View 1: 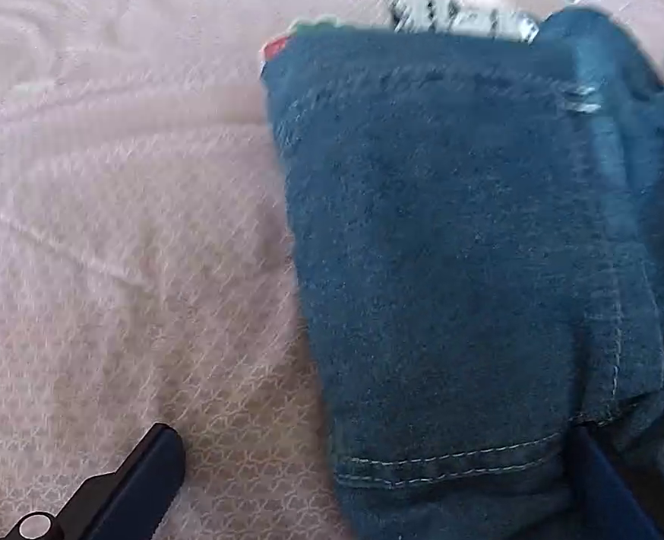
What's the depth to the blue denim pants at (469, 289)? 0.097 m
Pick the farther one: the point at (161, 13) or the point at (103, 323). the point at (161, 13)
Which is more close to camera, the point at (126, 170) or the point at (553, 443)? the point at (553, 443)
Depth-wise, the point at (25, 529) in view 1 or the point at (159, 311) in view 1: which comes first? the point at (25, 529) in view 1
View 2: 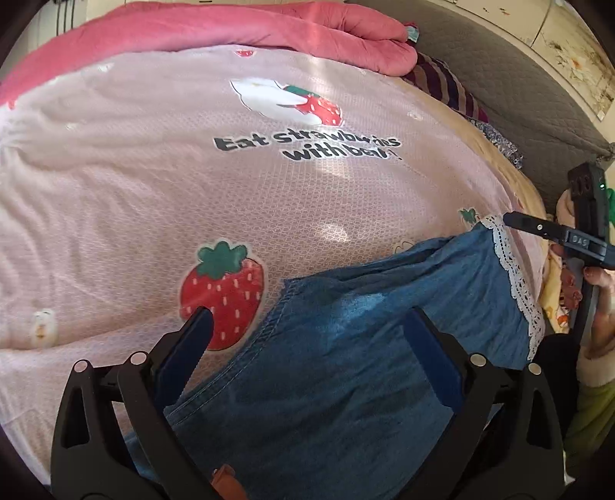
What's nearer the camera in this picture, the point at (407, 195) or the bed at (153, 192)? the bed at (153, 192)
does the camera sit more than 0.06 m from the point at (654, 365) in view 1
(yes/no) yes
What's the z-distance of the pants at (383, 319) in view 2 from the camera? 0.143 m
